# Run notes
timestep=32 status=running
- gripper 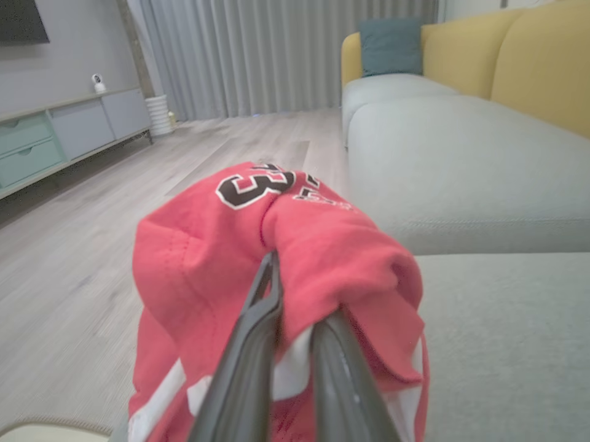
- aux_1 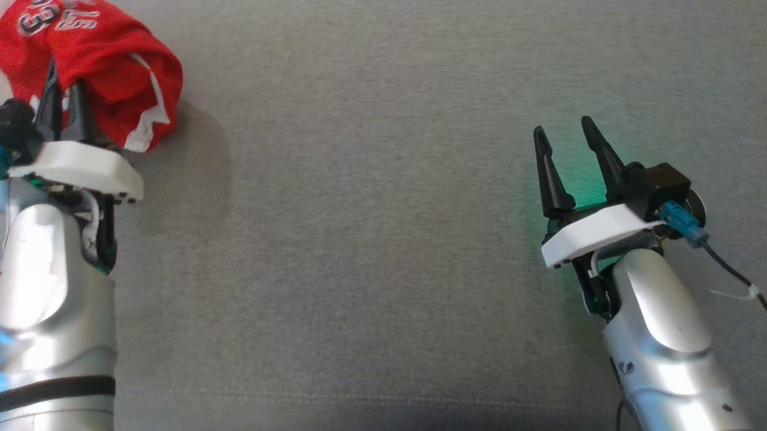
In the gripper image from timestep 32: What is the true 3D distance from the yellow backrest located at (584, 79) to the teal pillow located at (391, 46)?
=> ~5.8 feet
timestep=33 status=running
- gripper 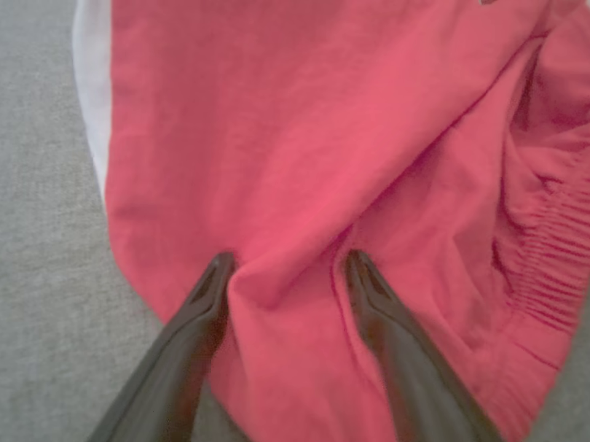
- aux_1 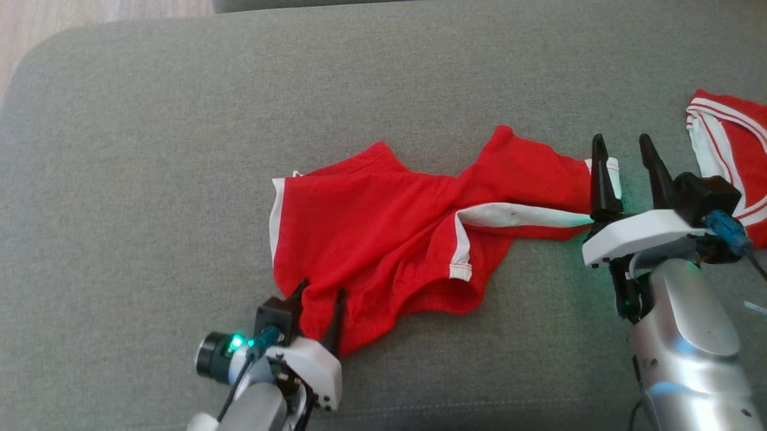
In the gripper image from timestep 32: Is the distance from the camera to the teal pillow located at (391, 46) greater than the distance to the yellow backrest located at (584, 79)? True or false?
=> true
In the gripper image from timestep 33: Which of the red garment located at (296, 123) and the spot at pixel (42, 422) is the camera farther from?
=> That would be the red garment located at (296, 123).
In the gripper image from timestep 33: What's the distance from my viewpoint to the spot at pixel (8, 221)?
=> About 0.3 feet.
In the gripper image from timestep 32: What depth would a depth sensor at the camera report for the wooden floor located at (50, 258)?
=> Roughly 3.8 feet.
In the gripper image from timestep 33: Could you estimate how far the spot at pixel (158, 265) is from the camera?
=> That's 0.3 feet.
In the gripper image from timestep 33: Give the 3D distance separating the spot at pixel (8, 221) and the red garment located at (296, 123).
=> Somewhere around 0.4 feet.
